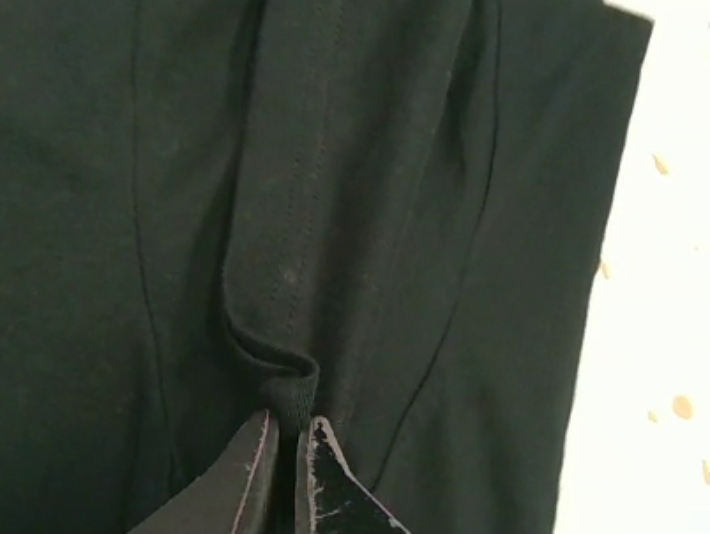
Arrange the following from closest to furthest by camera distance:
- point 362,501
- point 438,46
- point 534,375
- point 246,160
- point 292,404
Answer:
point 362,501 → point 292,404 → point 246,160 → point 438,46 → point 534,375

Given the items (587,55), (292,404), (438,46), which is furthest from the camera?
(587,55)

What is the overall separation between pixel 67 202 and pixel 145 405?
0.202ft

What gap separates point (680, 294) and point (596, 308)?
0.058 metres

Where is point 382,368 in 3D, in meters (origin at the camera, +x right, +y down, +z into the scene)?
(0.009, 0.035, 0.236)

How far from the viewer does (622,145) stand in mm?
312

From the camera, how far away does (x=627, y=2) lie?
334 millimetres

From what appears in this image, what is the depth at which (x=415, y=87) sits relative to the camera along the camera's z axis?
23.1 centimetres

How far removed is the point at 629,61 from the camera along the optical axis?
0.317m

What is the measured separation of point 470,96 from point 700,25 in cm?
16.7

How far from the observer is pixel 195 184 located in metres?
0.211

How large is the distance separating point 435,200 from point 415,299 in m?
0.040

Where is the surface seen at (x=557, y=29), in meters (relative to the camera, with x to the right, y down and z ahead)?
(0.084, -0.099, 0.296)

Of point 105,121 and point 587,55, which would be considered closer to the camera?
point 105,121

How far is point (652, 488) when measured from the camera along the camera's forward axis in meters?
0.285

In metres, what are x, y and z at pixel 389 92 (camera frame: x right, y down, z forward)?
(0.011, -0.057, 0.231)

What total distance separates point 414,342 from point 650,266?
13.0 centimetres

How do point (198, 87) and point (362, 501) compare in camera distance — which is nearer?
point (362, 501)

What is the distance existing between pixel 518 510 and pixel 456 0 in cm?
17.7

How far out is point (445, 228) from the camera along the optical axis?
0.262 meters

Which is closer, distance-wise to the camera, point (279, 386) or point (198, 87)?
point (279, 386)

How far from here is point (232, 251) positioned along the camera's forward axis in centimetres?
19.8

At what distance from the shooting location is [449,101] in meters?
0.274
